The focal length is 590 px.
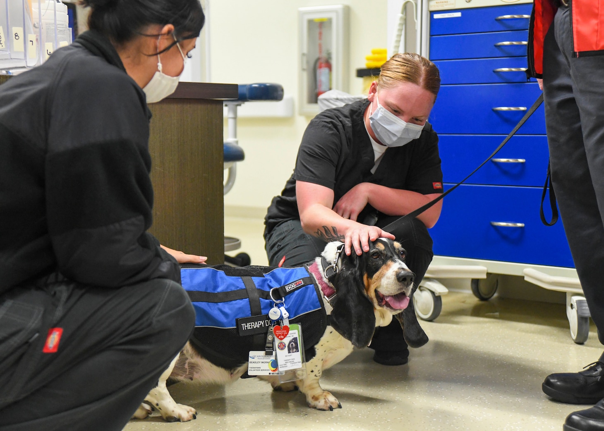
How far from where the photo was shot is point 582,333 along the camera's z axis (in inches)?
94.9

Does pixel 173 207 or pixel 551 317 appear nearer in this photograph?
pixel 173 207

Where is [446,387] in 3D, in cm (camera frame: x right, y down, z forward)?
(48, 57, 196)

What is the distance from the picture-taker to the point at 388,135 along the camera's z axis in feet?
6.66

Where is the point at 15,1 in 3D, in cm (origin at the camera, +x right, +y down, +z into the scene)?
(-91, -68, 188)

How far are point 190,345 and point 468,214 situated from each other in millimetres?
1625

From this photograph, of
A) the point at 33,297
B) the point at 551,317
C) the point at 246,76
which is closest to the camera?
the point at 33,297

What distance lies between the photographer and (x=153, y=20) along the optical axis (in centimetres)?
103

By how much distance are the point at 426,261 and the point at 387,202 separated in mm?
261

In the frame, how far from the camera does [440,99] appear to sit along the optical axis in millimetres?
2842

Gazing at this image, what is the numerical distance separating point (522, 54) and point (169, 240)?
1.74 m

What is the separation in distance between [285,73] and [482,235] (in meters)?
2.77

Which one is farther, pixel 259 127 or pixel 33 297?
pixel 259 127

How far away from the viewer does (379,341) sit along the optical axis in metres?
2.20

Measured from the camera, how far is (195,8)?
3.59 feet

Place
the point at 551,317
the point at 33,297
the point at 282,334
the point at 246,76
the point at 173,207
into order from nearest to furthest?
the point at 33,297 < the point at 282,334 < the point at 173,207 < the point at 551,317 < the point at 246,76

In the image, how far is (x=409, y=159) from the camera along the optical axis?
7.22ft

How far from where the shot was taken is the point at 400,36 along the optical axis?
2.91 m

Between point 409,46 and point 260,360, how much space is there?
79.7 inches

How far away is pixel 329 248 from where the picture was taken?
72.9 inches

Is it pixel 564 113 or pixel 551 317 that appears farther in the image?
pixel 551 317

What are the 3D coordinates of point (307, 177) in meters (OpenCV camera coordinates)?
(0.02, -0.13, 2.02)

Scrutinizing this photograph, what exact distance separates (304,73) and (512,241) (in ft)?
8.83
